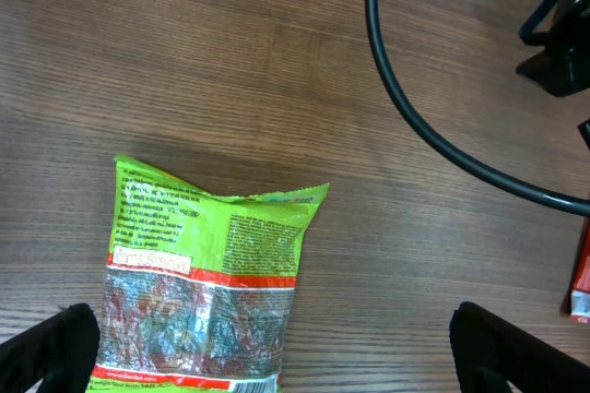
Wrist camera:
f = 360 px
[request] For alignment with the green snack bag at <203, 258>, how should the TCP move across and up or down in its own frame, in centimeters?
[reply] You'd move 4.7 cm to the left and 6.4 cm down.
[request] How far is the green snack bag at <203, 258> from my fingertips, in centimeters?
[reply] 14.2 cm, roughly.
